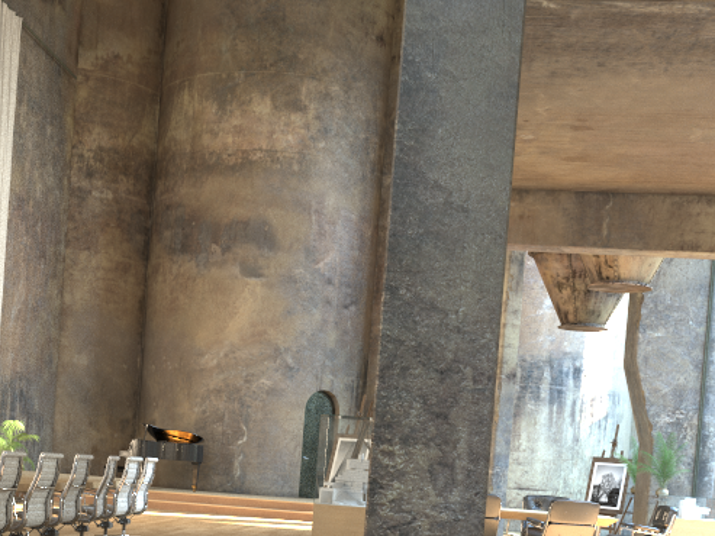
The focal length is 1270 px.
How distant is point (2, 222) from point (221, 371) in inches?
225

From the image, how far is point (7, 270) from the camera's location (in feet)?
77.7

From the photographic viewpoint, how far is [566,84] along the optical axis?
9.43 metres

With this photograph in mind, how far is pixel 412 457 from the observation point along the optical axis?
15.7 ft

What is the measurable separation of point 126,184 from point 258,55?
3.95 m

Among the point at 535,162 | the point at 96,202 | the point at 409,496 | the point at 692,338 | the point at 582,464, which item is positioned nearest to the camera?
the point at 409,496

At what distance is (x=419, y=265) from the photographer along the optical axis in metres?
4.90

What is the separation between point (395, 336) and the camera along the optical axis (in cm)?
487

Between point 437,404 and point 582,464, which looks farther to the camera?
point 582,464

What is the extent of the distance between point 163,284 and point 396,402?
23011mm

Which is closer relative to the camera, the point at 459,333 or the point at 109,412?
the point at 459,333

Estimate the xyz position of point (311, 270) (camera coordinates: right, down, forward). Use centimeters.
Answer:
(-96, 6, 2678)

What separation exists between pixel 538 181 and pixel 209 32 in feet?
54.1

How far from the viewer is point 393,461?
4796mm

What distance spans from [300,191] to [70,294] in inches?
210

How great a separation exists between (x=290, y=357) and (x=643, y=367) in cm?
941

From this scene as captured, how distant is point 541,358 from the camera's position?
84.8ft

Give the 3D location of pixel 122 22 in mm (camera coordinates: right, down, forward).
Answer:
(-5054, -5182, 28340)

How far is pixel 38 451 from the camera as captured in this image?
25.6 metres

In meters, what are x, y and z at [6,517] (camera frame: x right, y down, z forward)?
(-2.59, 1.82, 9.13)

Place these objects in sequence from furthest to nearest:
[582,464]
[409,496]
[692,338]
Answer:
1. [582,464]
2. [692,338]
3. [409,496]

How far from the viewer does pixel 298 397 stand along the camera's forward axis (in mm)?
26355

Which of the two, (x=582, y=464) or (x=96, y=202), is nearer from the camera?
(x=582, y=464)
